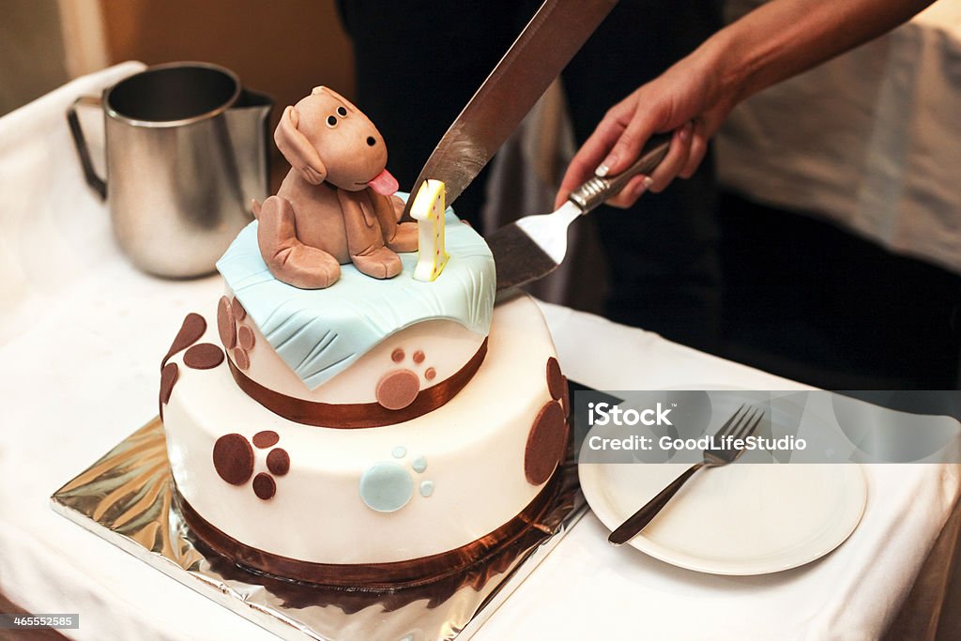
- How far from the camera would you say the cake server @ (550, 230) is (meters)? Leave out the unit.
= 1.087
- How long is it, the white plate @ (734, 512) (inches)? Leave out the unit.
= 7.2
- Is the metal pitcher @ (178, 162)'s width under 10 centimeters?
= no
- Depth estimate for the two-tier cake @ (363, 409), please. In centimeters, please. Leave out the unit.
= 93.1
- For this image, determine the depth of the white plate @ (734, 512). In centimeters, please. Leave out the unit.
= 99.7
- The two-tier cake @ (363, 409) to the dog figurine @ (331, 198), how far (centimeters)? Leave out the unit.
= 13.3
